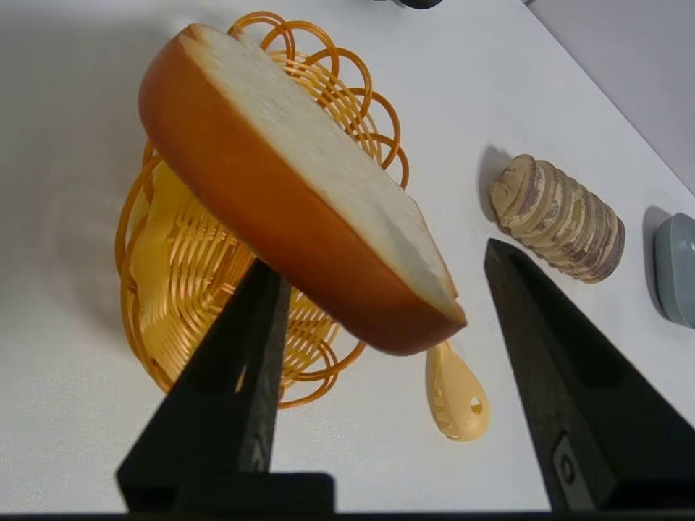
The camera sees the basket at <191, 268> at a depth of 18.6 centimetres.
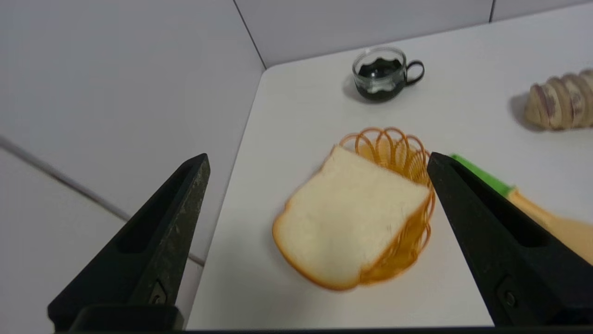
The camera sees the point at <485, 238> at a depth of 8.7 centimetres.
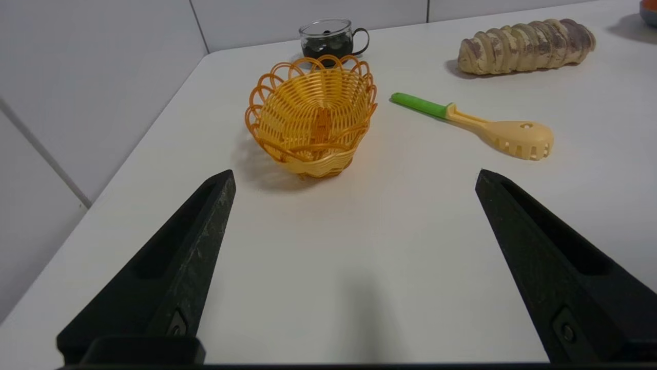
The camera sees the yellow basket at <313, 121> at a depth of 34.5 centimetres.
